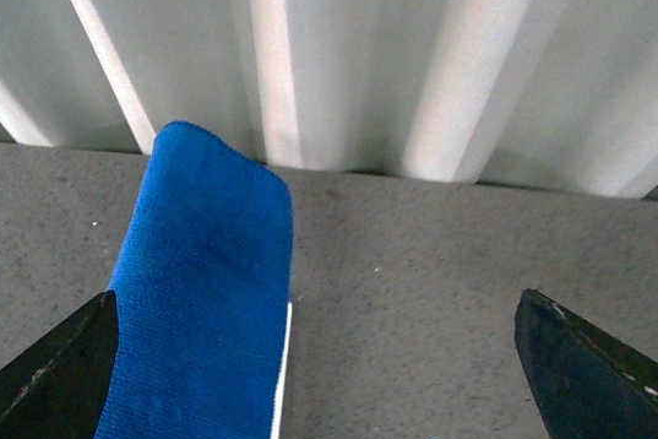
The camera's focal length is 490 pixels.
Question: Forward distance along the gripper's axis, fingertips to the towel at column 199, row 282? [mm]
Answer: ~138 mm

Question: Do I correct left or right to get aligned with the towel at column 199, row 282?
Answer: left

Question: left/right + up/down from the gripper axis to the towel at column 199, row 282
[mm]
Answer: 46 mm left and 104 mm down

